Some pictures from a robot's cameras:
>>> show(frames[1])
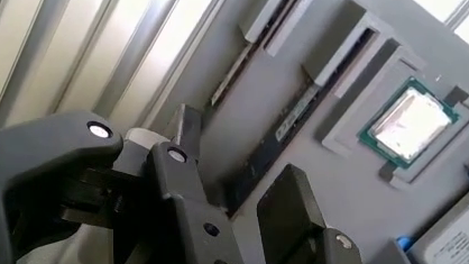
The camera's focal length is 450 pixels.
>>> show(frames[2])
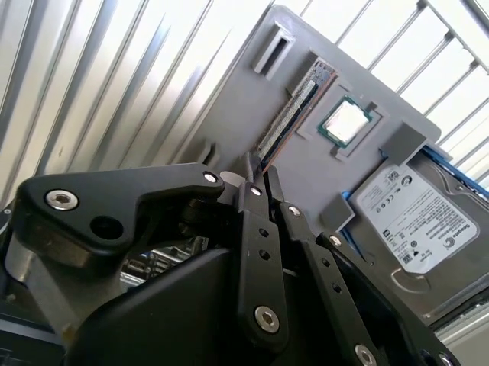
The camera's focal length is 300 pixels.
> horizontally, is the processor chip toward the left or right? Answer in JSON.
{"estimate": "right"}
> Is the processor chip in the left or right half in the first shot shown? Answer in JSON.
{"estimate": "right"}
